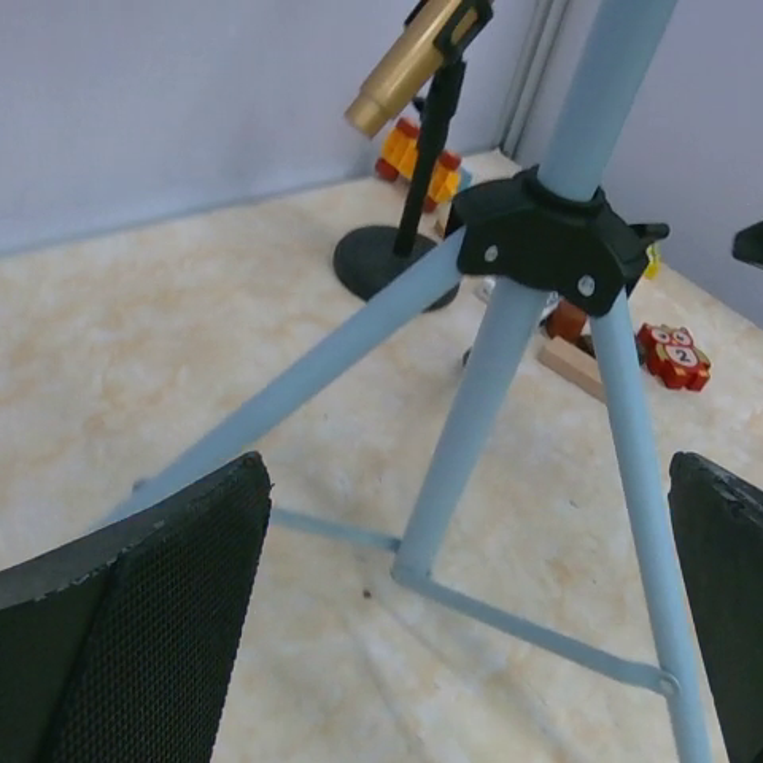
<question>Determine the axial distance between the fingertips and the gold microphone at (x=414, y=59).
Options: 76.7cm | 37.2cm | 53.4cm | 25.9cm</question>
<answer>37.2cm</answer>
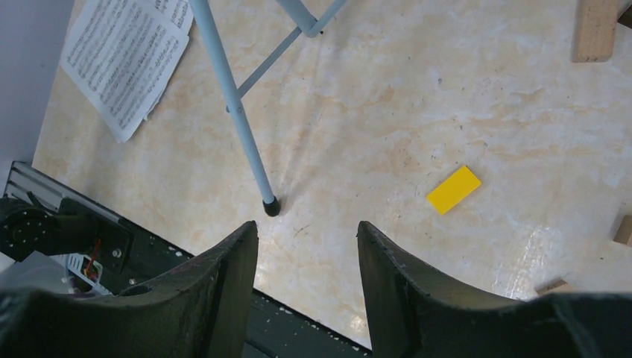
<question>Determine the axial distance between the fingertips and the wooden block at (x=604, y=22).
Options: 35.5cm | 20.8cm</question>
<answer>20.8cm</answer>
